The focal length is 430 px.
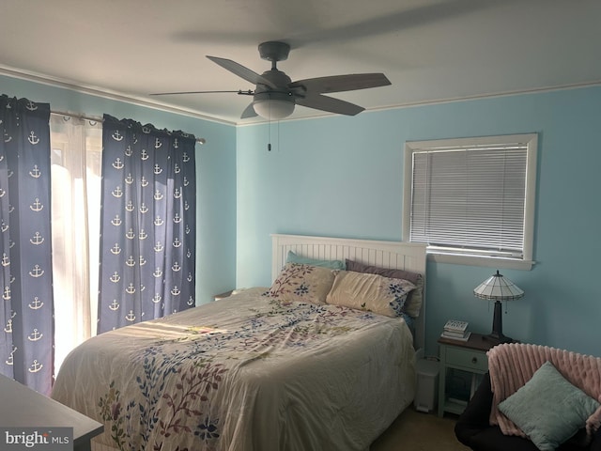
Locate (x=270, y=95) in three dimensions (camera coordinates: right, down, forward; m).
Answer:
(-0.16, -0.68, 2.25)

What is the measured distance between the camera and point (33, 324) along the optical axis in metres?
2.99

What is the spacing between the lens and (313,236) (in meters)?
4.30

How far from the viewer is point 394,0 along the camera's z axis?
1.83m

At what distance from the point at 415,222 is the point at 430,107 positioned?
39.1 inches

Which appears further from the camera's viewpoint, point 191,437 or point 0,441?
point 191,437

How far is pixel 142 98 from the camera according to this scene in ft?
12.3

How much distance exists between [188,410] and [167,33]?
6.27ft

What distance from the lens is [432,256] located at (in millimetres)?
3645

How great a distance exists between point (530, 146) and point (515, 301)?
3.93 feet

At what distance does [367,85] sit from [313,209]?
2267mm

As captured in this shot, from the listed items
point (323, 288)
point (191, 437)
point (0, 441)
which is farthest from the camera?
point (323, 288)

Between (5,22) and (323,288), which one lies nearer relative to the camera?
(5,22)

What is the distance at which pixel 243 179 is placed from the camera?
191 inches

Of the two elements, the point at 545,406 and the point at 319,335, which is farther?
the point at 319,335

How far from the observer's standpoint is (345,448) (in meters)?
2.36

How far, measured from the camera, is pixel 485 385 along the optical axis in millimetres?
2459

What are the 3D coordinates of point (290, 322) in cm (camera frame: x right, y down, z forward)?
(-7, 69, 305)

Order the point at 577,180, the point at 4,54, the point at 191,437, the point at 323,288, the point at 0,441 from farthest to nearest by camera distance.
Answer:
the point at 323,288 → the point at 577,180 → the point at 4,54 → the point at 191,437 → the point at 0,441

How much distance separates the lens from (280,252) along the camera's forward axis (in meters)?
4.50

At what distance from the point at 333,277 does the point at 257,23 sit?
227 cm

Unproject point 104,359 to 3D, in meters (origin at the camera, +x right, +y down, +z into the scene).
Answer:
(-1.12, 0.76, 2.44)

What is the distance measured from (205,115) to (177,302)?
6.24 ft
